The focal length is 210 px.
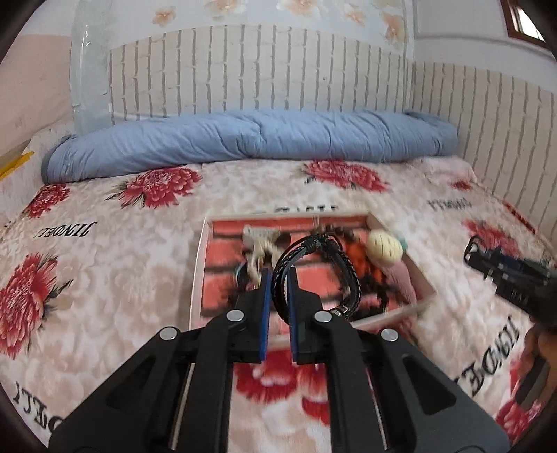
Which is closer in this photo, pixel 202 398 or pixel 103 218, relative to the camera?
pixel 202 398

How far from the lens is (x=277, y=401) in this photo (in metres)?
0.163

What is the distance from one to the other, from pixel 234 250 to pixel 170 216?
0.609 ft

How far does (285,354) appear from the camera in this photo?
8.31 inches

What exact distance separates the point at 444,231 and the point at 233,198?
534 mm

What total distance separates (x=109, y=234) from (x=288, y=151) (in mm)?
599

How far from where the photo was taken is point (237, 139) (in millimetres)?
675

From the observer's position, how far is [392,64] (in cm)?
94.2

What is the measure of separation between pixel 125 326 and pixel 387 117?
1.107 meters

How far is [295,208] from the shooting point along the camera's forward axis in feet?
1.532

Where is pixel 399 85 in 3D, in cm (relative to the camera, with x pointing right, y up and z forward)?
(79.0, 89.0, 102.7)

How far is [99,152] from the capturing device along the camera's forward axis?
0.561 meters

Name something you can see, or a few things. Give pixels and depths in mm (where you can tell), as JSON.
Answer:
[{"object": "braided bracelet", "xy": [317, 275]}, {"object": "matt white cardboard tray", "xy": [197, 272], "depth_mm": 265}, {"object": "soft quilted blue duvet", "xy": [251, 139], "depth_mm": 685}]

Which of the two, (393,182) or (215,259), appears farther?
(393,182)

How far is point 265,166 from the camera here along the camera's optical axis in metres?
0.683

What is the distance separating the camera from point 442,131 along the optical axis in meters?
0.745

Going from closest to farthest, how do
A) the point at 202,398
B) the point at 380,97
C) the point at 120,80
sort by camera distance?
the point at 202,398 → the point at 120,80 → the point at 380,97

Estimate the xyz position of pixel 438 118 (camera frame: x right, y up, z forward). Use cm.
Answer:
(86.4, 56.1, 82.4)
